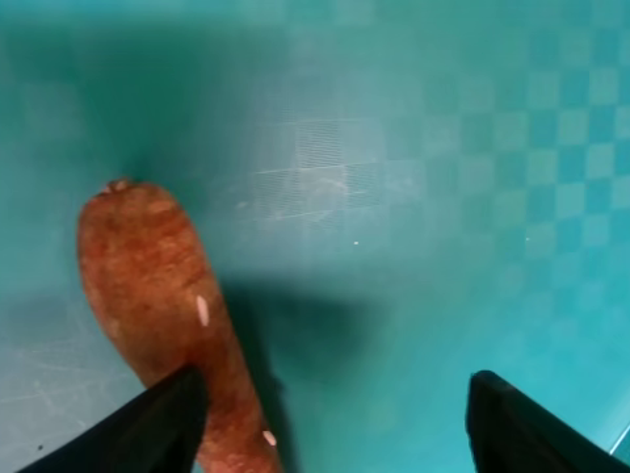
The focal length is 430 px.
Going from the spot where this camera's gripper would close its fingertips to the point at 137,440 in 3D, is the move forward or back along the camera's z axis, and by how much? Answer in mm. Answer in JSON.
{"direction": "back", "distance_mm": 28}

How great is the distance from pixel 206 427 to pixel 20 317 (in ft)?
0.174

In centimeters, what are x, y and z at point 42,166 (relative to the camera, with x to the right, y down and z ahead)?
(-6.4, -1.6, 10.3)

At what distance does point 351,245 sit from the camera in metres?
0.126

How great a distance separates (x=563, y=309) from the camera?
151 mm

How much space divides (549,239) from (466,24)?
3.02 inches

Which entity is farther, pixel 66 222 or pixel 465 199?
pixel 465 199

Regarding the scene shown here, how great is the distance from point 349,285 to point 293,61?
0.213ft

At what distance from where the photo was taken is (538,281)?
5.73 inches

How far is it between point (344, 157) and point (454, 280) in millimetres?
55

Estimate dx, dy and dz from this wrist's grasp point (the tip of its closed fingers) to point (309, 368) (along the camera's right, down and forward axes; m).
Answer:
(-0.006, 0.006, 0.034)

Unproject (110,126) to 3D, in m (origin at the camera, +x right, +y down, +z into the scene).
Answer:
(-0.049, -0.026, 0.105)

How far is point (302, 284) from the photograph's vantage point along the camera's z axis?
0.124 meters

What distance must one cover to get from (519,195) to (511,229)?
0.012 metres

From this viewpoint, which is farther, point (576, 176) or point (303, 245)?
point (576, 176)

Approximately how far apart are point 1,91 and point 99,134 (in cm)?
2.1

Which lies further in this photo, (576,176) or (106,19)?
(576,176)

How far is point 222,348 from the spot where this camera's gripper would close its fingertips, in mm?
28

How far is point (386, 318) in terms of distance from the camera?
0.437 feet

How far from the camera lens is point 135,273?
9.0 centimetres

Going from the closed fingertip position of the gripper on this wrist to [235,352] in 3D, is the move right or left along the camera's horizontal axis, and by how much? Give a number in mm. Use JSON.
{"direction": "left", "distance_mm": 24}

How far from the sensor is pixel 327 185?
0.397 feet

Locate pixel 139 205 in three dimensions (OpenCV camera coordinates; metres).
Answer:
(-0.036, -0.006, 0.091)

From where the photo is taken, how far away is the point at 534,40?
0.129 metres

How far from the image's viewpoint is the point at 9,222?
10.3 cm
